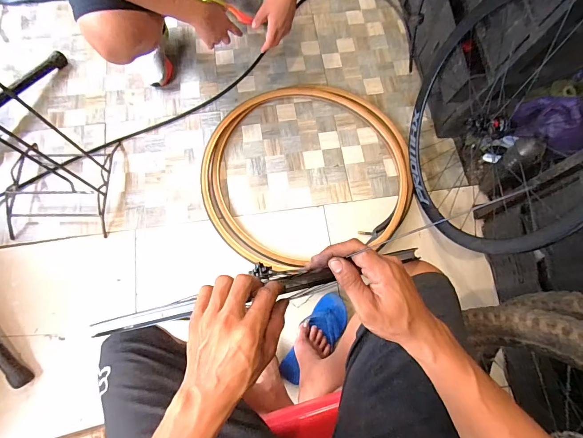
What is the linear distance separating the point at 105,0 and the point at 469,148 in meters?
1.149

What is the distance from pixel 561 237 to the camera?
67.8 cm

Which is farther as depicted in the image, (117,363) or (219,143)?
(219,143)

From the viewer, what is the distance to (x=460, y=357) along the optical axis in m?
0.350

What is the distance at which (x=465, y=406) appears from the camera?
0.338 metres

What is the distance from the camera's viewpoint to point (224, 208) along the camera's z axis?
1.066 m

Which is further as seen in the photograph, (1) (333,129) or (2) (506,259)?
(1) (333,129)

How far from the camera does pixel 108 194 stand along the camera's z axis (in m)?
1.068

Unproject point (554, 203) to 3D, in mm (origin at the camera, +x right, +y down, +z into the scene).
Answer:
(604, -35, 774)

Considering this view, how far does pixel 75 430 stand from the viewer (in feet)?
3.074

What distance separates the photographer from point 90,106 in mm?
1165

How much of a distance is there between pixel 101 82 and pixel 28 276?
69.2 centimetres

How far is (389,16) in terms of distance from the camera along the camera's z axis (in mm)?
1334

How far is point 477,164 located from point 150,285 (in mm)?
1138

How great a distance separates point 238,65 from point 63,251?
0.858 m

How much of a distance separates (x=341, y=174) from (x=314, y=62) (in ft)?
1.499

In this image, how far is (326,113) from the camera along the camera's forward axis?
1189 millimetres

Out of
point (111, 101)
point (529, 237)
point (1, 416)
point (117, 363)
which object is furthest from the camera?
point (111, 101)

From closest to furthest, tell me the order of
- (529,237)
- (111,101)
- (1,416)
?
1. (529,237)
2. (1,416)
3. (111,101)

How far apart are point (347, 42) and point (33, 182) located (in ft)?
3.901

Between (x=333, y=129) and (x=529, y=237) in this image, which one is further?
(x=333, y=129)

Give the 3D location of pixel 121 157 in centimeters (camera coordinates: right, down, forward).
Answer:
(-55.4, -20.1, 109.8)

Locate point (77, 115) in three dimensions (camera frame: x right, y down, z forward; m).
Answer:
(-0.733, -0.353, 1.155)
